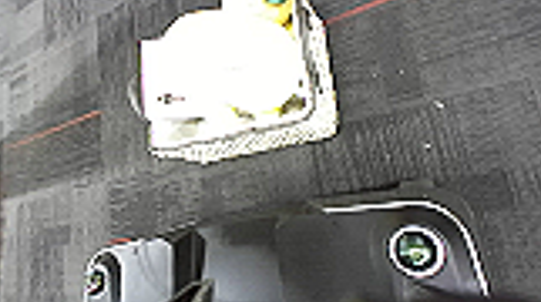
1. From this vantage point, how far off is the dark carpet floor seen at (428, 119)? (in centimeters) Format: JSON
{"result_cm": 59.4}
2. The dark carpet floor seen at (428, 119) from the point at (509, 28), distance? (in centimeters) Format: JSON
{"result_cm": 21.2}
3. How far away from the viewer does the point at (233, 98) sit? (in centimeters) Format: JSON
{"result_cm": 51.4}
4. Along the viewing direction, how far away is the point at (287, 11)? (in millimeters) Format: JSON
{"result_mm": 519}
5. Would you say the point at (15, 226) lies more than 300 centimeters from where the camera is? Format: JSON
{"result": false}
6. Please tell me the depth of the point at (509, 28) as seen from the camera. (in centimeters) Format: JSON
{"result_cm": 55.4}
